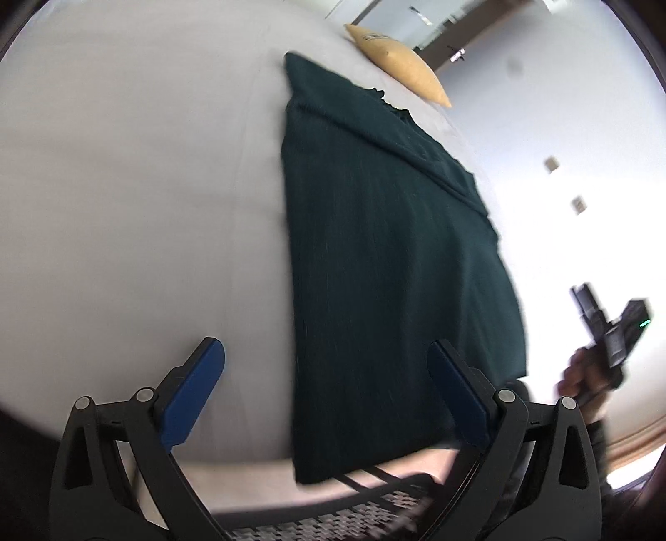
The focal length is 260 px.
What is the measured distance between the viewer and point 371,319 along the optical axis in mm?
203

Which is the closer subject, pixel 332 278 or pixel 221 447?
pixel 221 447

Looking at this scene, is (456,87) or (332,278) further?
(456,87)

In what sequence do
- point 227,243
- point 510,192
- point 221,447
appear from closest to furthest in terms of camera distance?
point 221,447 → point 227,243 → point 510,192

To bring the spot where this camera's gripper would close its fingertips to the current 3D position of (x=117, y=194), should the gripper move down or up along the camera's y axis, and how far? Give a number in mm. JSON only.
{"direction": "up", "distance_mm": 84}

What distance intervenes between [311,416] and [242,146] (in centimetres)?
23.0

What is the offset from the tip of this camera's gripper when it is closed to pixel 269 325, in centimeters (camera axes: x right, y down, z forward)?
(-3.5, 0.0, 2.7)

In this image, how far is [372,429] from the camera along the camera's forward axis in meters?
0.16

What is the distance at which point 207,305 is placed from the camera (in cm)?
13.8

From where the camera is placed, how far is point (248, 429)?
122mm

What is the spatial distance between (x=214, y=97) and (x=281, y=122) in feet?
0.28

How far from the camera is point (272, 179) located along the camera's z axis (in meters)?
0.21

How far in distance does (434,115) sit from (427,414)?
90.7 centimetres

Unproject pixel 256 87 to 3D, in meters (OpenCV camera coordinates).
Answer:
(-0.093, -0.245, 0.273)

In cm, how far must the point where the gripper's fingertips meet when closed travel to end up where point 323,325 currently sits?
4.8

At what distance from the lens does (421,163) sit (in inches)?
14.68

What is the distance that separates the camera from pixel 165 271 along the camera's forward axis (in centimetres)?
13.0

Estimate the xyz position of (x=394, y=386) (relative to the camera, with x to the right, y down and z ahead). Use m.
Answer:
(0.056, 0.094, 0.188)

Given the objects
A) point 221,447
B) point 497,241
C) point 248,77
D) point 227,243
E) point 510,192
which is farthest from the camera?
point 510,192

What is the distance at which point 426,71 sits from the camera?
0.77m

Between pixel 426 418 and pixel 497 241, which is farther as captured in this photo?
pixel 497 241

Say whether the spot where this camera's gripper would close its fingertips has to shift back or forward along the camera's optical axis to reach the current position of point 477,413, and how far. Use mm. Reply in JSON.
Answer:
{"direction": "back", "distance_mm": 70}

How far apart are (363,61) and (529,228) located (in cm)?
156.3

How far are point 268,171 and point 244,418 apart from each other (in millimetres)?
196

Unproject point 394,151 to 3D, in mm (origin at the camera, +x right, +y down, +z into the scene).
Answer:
(102, -176, 346)

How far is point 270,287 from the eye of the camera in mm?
170

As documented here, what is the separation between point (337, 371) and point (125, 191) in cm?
19.4
